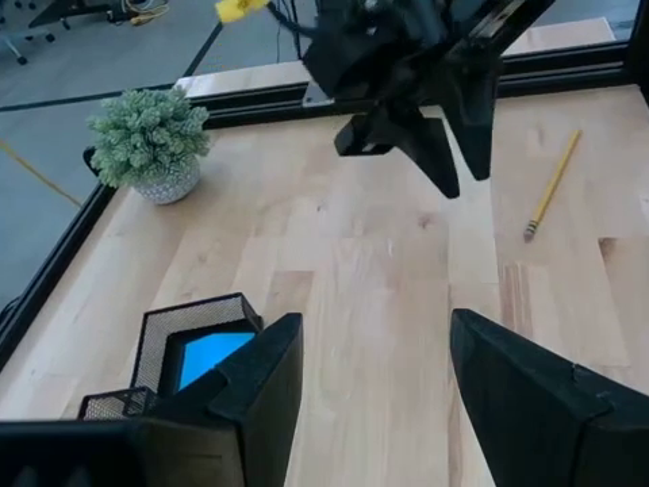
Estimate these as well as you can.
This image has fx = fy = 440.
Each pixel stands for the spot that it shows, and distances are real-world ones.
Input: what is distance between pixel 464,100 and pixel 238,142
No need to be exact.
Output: Approx. 0.46 m.
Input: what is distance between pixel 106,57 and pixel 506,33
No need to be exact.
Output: Approx. 4.02 m.
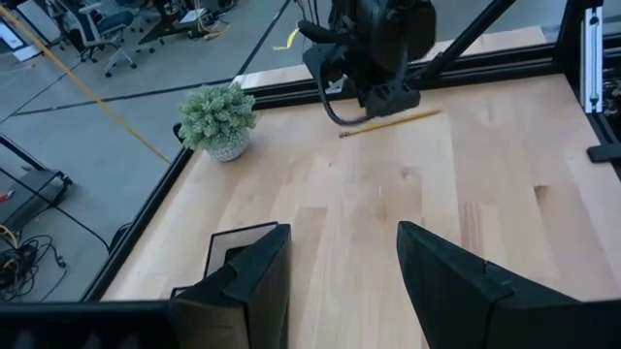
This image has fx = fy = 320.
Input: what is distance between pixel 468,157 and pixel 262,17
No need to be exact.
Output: Approx. 4.16 m.
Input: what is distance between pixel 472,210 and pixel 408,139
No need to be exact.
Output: Approx. 0.17 m.
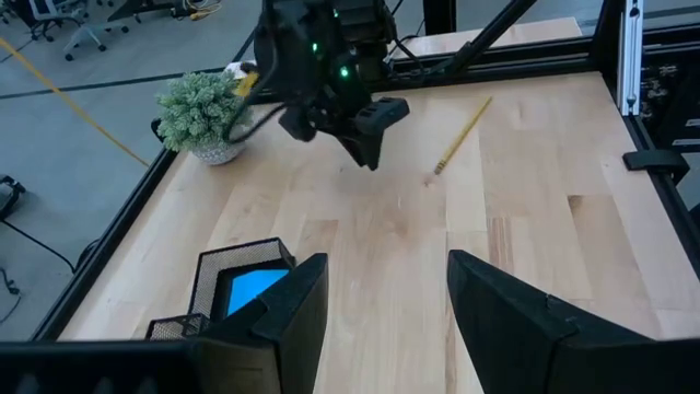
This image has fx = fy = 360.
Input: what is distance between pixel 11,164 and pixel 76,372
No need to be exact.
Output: Approx. 3.70 m.
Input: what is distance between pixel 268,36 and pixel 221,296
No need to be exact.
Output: Approx. 0.30 m.
